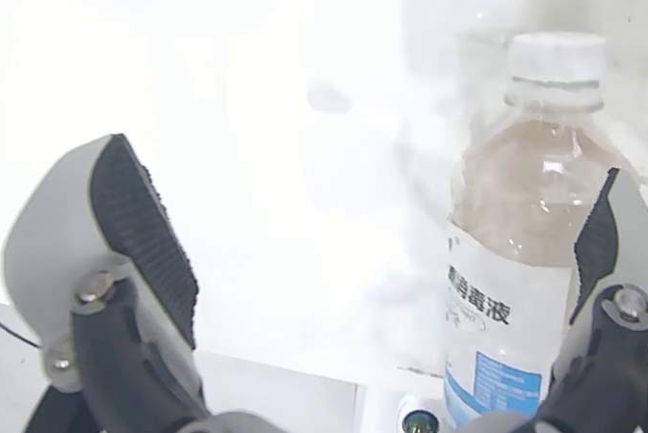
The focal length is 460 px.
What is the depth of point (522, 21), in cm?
17.4
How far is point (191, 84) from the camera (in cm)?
20.1
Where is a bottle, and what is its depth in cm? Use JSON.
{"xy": [526, 189], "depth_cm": 14.7}
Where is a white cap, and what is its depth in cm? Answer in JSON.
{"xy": [568, 59], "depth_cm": 13.3}
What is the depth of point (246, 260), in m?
0.232
